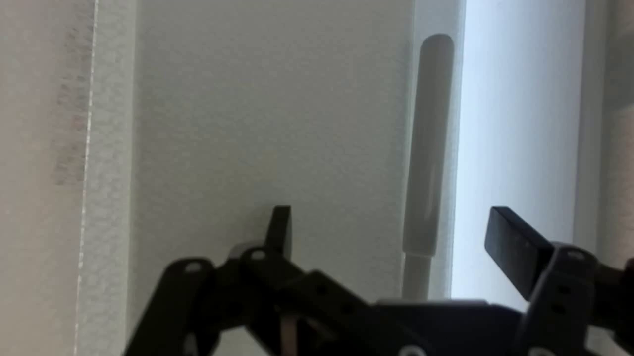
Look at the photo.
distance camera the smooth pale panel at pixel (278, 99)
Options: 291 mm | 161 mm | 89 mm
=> 161 mm
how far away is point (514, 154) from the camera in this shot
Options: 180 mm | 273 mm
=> 180 mm
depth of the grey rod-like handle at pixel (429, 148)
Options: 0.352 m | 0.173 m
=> 0.173 m
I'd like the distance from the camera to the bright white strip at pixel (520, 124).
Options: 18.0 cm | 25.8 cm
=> 18.0 cm
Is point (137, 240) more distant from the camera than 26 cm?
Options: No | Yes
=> No
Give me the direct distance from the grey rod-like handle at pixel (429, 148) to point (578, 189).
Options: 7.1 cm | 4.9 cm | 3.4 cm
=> 7.1 cm
